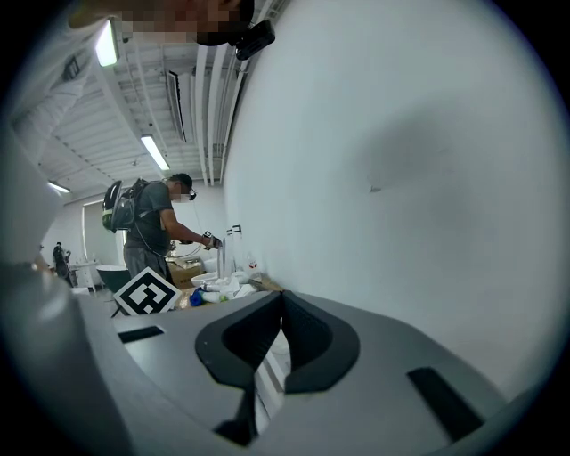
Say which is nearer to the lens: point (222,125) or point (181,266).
Point (222,125).
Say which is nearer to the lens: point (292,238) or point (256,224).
Point (292,238).
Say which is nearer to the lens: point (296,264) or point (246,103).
Point (296,264).
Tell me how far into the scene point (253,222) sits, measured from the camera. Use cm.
Approx. 111.1 centimeters.
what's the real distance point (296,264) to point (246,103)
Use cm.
Approx. 142.6 centimeters.
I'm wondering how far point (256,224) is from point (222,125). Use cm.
Approx. 159.6 centimeters.
